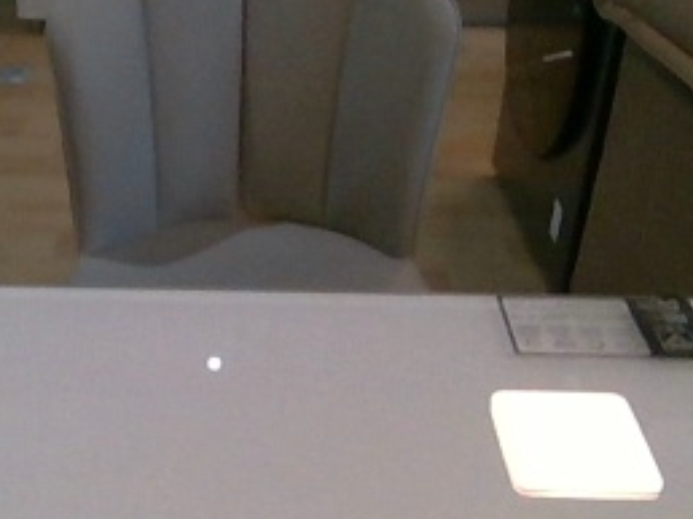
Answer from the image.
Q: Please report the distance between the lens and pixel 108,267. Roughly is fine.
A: about 1328 millimeters
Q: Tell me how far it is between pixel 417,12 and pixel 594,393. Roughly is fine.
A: about 581 millimeters
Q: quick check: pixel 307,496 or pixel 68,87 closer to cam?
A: pixel 307,496
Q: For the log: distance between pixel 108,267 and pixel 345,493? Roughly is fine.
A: about 772 millimeters
